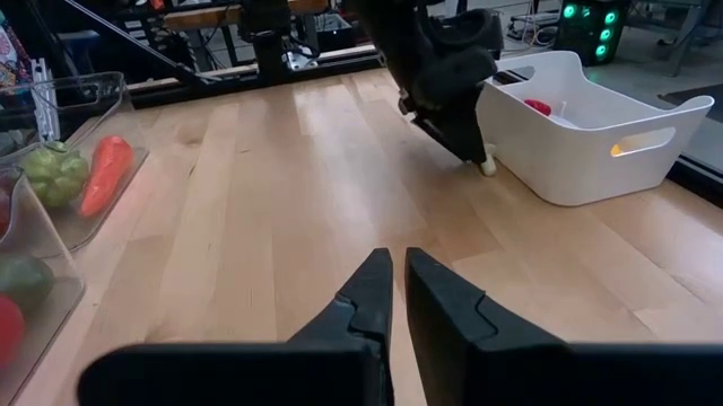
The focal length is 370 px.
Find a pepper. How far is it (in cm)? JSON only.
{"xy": [53, 165], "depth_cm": 37.2}
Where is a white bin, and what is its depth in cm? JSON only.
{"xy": [589, 153], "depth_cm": 29.5}
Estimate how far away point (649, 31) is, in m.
3.42
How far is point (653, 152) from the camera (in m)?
0.31
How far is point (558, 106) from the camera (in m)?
0.47
